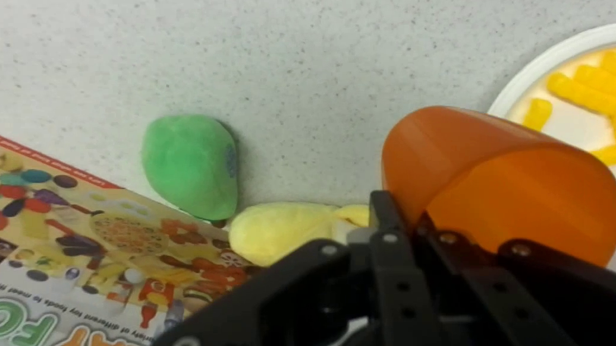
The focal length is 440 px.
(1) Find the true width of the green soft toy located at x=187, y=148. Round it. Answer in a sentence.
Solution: To fit around the green soft toy located at x=187, y=148, the fingers should spread 6cm.
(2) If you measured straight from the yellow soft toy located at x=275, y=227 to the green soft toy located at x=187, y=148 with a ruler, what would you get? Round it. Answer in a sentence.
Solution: The straight-line distance between the yellow soft toy located at x=275, y=227 and the green soft toy located at x=187, y=148 is 9cm.
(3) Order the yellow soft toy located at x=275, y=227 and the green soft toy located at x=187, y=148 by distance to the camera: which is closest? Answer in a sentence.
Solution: Comparing the yellow soft toy located at x=275, y=227 and the green soft toy located at x=187, y=148, the smaller distance from the camera belongs to the green soft toy.
